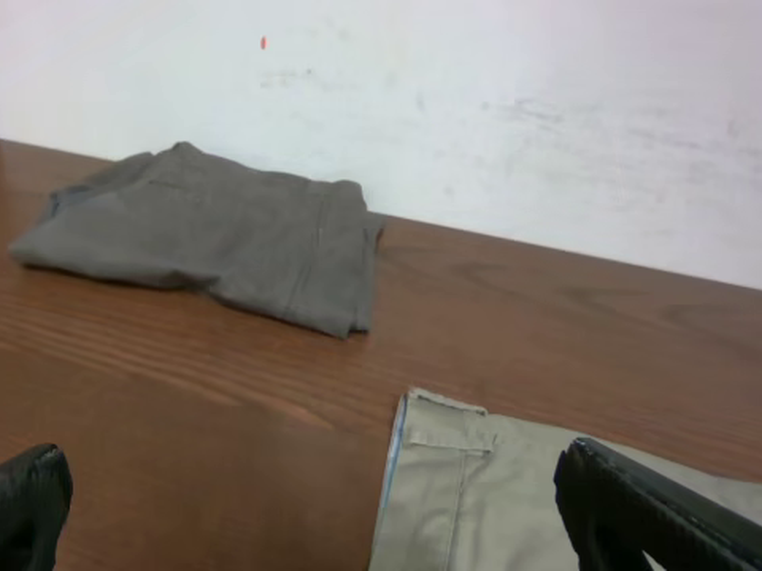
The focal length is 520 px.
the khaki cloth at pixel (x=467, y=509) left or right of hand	Right.
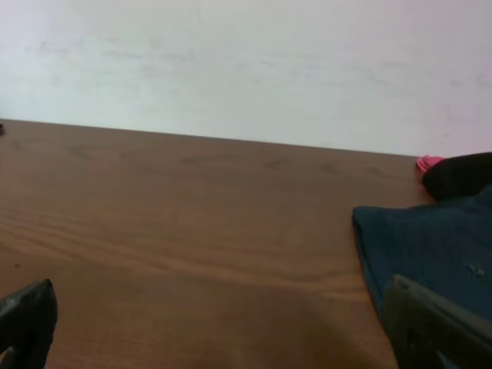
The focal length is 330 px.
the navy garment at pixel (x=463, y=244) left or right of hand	Right.
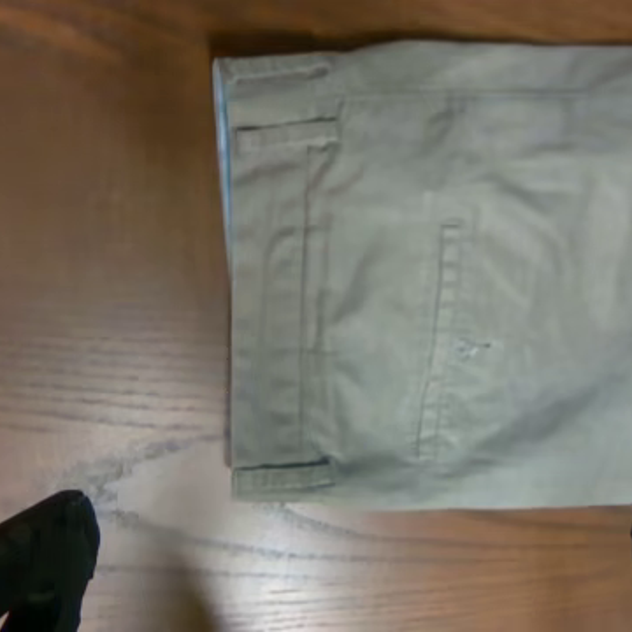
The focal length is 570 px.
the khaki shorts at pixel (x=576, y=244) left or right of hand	Right.
